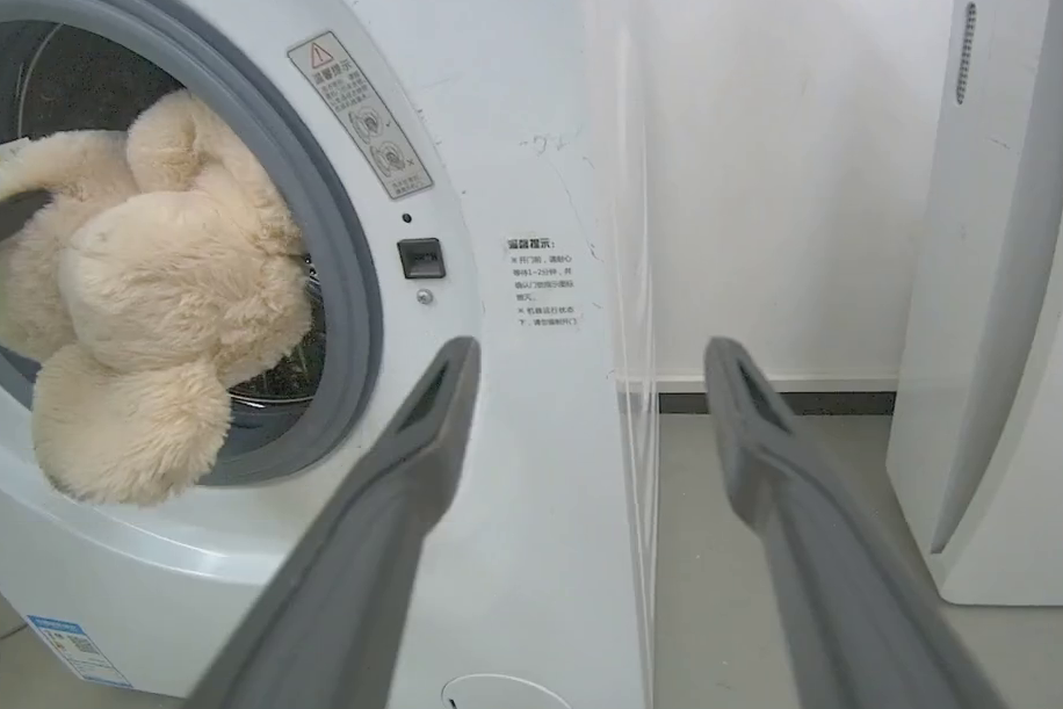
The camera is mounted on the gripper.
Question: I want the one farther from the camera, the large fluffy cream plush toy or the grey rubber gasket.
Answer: The grey rubber gasket

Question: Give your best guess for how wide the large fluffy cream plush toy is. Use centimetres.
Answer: 17.1 cm

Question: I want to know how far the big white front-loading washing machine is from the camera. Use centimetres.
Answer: 24.2 cm

